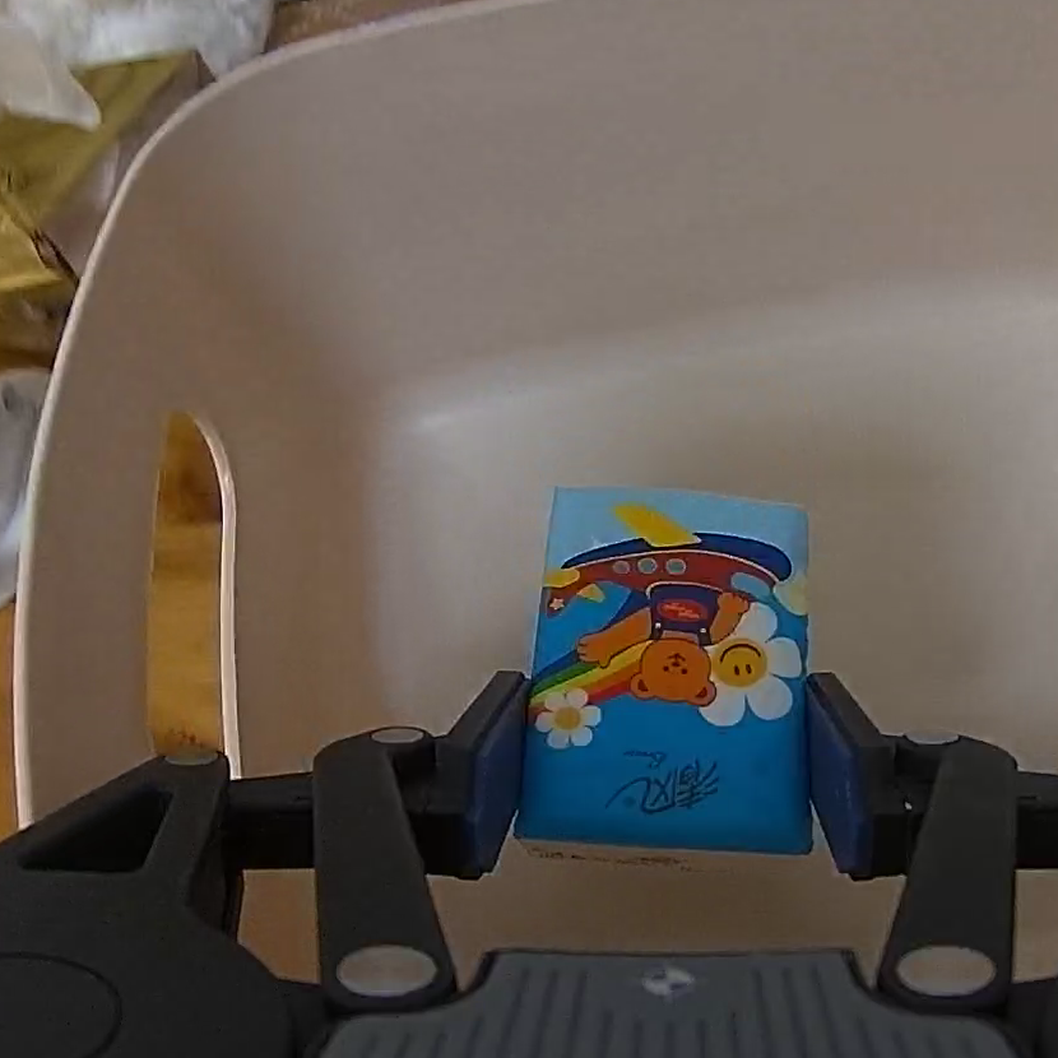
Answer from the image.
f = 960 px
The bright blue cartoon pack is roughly 4 centimetres across.
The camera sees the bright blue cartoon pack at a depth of 14 centimetres.
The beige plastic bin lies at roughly 26 centimetres from the camera.
